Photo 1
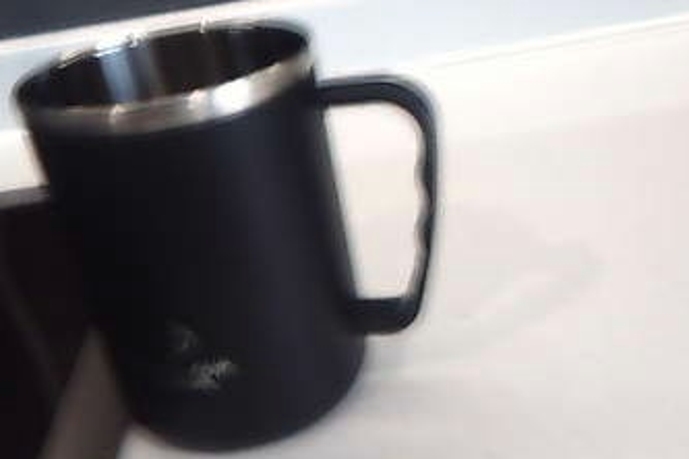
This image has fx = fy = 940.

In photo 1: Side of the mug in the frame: left.
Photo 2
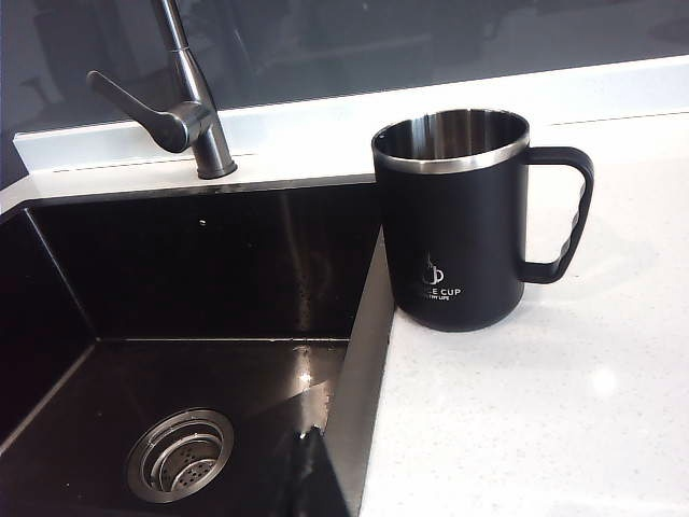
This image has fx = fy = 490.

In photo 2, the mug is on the right.
